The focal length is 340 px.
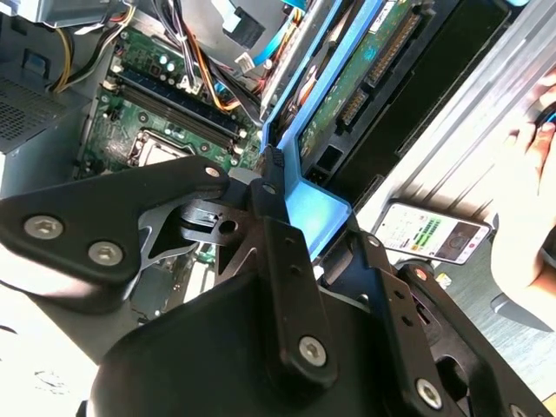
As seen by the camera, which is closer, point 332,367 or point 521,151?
point 332,367

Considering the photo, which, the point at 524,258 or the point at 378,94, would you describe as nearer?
the point at 378,94

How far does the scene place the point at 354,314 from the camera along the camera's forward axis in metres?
0.09

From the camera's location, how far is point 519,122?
1.352 feet

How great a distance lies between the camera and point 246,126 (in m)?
0.39

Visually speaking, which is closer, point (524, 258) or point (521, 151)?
point (521, 151)

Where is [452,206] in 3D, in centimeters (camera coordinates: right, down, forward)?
(24.2, 0.0, 47.3)

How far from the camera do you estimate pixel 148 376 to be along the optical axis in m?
0.05

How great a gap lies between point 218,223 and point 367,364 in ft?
0.19

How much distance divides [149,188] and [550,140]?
448 millimetres

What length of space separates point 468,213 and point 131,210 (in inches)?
19.75

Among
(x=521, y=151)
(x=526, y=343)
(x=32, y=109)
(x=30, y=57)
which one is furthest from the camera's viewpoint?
(x=526, y=343)

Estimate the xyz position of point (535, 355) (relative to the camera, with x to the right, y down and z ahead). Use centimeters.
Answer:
(151.3, 87.5, 199.2)

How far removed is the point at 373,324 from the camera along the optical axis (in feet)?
0.28

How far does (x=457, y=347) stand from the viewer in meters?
0.09

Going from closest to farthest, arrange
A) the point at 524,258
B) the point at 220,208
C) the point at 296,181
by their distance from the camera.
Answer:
the point at 220,208 < the point at 296,181 < the point at 524,258

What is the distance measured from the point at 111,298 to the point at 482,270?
1891 mm

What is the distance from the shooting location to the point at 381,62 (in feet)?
0.36

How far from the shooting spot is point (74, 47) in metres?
0.33

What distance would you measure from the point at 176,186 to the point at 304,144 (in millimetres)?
70

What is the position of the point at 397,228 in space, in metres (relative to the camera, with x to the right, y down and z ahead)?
(0.167, 0.030, 0.477)

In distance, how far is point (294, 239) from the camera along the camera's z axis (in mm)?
92

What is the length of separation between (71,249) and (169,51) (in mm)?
342
